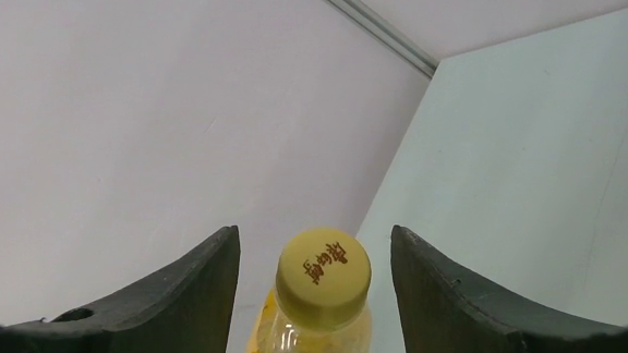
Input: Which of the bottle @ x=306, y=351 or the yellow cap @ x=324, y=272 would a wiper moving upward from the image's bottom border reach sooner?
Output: the bottle
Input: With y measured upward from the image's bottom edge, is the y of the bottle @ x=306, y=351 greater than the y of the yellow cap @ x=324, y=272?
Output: no
